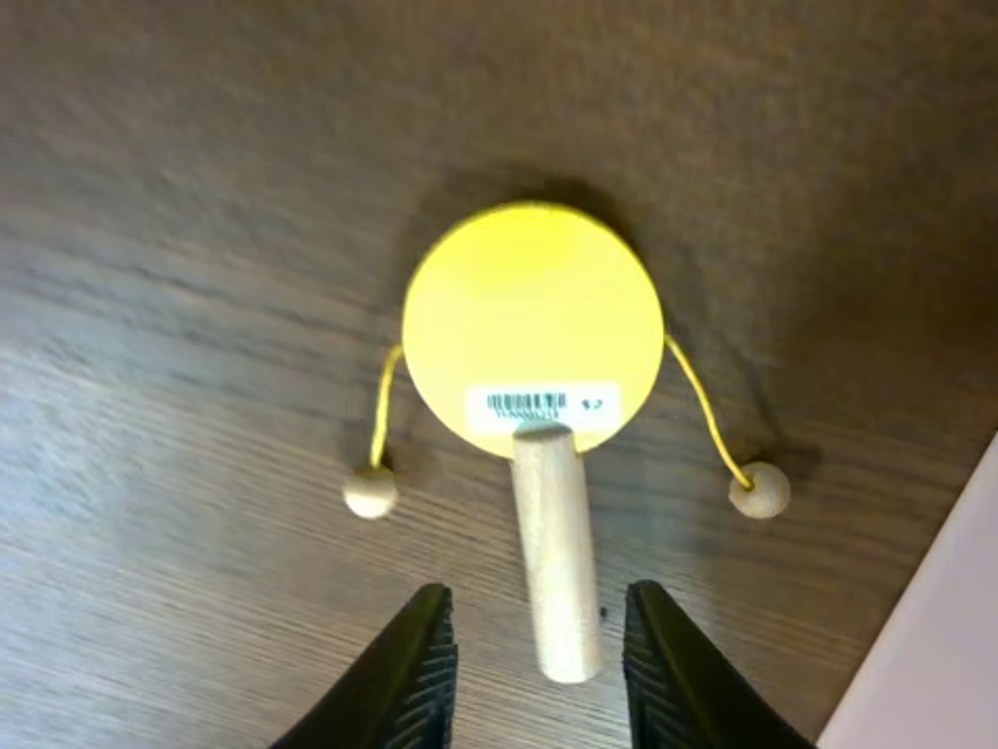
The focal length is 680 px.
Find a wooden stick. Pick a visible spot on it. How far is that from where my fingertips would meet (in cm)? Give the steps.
Where the fingertips would meet: pixel (539, 618), depth ~ 9.5 cm
Wooden stick: pixel (551, 509), depth ~ 14.1 cm
Forward = object depth - fingertip depth = 14.1 - 9.5 = 4.6 cm
Right of the fingertips ~ 0.2 cm
Down from the fingertips ~ -0.6 cm
Distance = sqrt(forward**2 + right**2 + down**2) = sqrt(4.6**2 + 0.2**2 + (-0.6)**2) = 4.6 cm
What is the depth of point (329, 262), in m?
0.138
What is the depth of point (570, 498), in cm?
14.1
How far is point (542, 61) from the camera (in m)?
0.123
